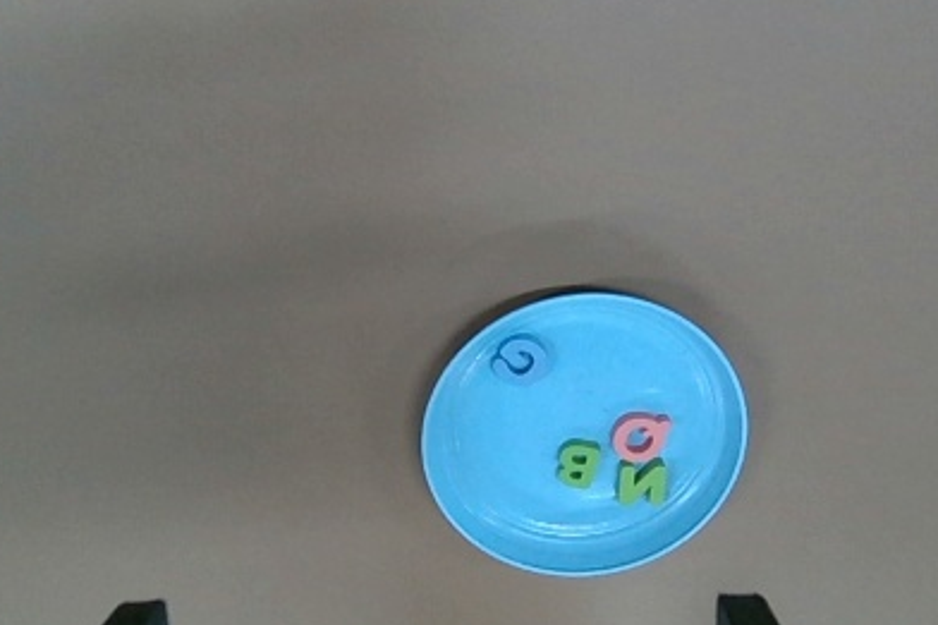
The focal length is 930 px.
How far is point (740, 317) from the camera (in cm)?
56.2
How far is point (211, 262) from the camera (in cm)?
53.5
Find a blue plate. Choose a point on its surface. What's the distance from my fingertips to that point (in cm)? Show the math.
Where the fingertips would meet: pixel (444, 614), depth ≈ 16.4 cm
Blue plate: pixel (587, 422), depth ≈ 58.0 cm
Forward = object depth - fingertip depth = 58.0 - 16.4 = 41.6 cm
Right of the fingertips ≈ 6.2 cm
Down from the fingertips ≈ 3.1 cm
Total distance = √(forward² + right² + down²) = √(41.6² + 6.2² + 3.1²) = 42.2 cm
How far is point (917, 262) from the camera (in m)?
0.552
